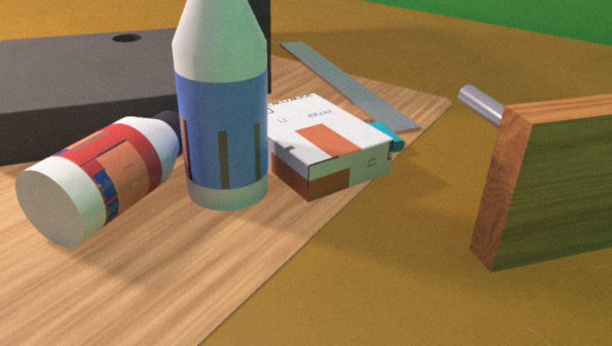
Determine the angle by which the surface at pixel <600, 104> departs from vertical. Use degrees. 90 deg.
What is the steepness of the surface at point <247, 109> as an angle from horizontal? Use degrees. 90 deg.
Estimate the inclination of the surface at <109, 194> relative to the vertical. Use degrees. 13 deg.
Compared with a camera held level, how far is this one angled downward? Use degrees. 31 deg.
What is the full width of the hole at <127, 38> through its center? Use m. 0.026 metres.
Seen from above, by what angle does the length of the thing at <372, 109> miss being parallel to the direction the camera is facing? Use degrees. 25 deg.
